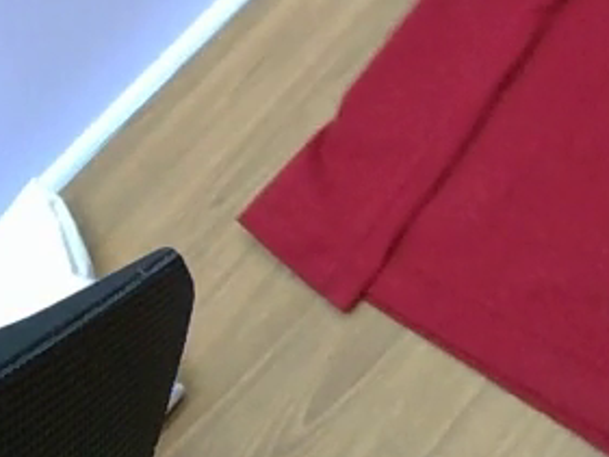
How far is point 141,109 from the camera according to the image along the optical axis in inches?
26.15

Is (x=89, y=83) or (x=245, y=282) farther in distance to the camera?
(x=89, y=83)

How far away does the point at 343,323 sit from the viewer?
465mm

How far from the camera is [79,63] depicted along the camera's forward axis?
0.664m

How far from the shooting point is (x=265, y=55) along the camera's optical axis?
24.31 inches

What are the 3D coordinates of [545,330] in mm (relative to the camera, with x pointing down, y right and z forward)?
(49, 114, 394)

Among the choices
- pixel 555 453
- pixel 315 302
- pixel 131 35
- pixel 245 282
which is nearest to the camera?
pixel 555 453

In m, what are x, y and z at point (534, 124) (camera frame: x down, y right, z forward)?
(-0.057, 0.126, 0.454)

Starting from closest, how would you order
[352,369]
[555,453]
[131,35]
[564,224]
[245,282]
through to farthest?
1. [555,453]
2. [564,224]
3. [352,369]
4. [245,282]
5. [131,35]

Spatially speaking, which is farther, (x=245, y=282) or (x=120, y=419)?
(x=245, y=282)

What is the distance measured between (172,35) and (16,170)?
154 millimetres

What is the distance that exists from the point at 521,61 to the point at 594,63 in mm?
46

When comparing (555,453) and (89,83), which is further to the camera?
(89,83)

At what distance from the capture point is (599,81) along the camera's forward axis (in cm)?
44.3

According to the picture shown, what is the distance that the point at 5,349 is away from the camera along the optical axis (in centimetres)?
10.6

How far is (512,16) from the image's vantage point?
493mm

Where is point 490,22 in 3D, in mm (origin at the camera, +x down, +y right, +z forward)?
(-126, 113, 502)

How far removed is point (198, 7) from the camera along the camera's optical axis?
685 mm

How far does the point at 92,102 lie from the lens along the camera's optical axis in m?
0.687

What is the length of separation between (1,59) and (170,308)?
1.781 ft

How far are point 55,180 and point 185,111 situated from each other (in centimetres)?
12.0

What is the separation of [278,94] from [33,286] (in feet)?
0.650

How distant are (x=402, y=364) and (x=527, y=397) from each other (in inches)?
2.85
